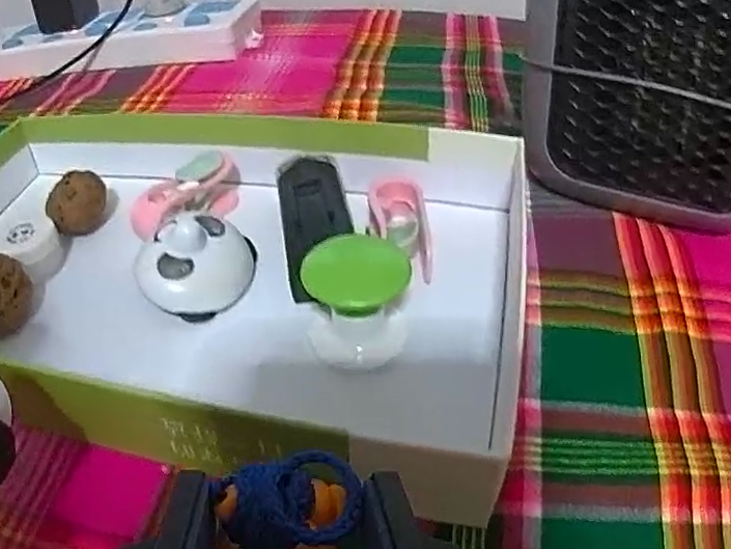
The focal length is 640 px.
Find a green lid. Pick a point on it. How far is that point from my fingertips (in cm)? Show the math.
Where the fingertips would meet: pixel (286, 505), depth ≈ 12.9 cm
Green lid: pixel (357, 273), depth ≈ 18.8 cm
Ahead = object depth - fingertip depth = 18.8 - 12.9 = 5.9 cm
Right of the fingertips ≈ 2.1 cm
Down from the fingertips ≈ -5.3 cm
Total distance = √(ahead² + right² + down²) = √(5.9² + 2.1² + (-5.3)²) = 8.2 cm
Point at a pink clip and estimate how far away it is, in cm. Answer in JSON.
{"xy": [397, 202], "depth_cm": 23.9}
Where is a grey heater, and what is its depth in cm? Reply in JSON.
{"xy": [668, 20], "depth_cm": 18.0}
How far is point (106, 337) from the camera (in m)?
0.223
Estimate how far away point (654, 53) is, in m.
0.191
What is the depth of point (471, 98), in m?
0.336
